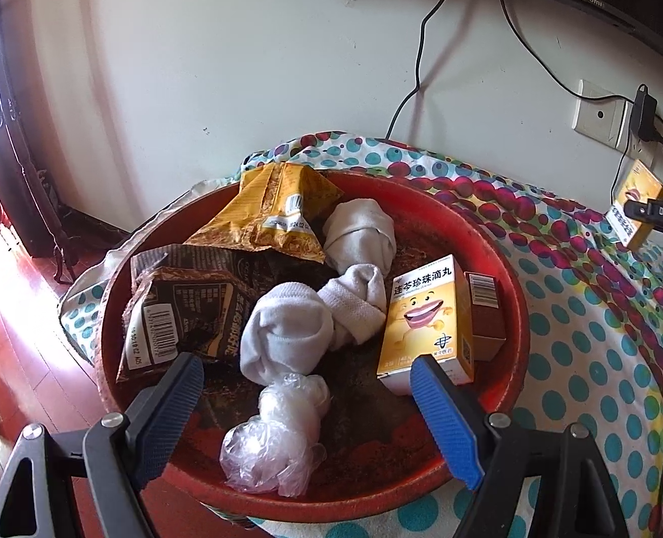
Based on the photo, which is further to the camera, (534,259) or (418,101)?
(418,101)

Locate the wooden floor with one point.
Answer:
[34, 375]

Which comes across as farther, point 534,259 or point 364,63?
point 364,63

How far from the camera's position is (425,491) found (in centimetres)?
10.9

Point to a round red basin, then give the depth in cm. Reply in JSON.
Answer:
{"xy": [511, 295], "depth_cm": 20.2}

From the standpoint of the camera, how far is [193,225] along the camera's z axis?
0.972ft

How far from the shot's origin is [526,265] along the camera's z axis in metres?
0.279

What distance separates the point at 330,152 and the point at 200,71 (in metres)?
0.389

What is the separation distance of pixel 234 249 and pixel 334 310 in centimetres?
9.1

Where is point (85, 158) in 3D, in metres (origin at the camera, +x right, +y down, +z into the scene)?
(-1.096, -0.509, 1.005)

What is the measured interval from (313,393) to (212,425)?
0.233 feet

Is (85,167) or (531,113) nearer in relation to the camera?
(531,113)

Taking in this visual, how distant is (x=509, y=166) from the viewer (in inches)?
16.72

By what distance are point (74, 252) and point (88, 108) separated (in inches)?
24.23

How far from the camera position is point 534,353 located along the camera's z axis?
0.670ft

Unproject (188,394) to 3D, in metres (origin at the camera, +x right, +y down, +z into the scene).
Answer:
(-0.049, 0.043, 0.092)

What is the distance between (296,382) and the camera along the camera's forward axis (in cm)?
15.7

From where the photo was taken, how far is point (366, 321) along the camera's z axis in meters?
0.196

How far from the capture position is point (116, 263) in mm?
497
